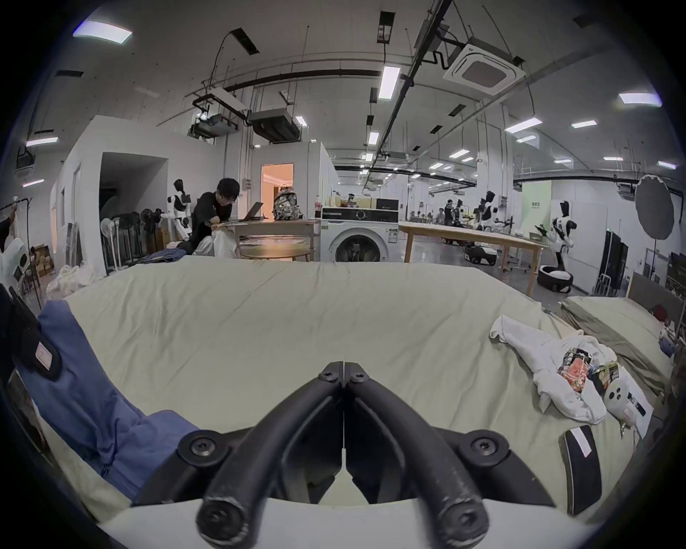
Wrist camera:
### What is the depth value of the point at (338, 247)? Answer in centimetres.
158.4

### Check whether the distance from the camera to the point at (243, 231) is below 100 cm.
No

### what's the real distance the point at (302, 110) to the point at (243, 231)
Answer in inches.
299.3

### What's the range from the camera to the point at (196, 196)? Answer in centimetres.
444.3

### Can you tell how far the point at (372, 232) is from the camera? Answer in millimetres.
1511

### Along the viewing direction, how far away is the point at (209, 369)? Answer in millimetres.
294

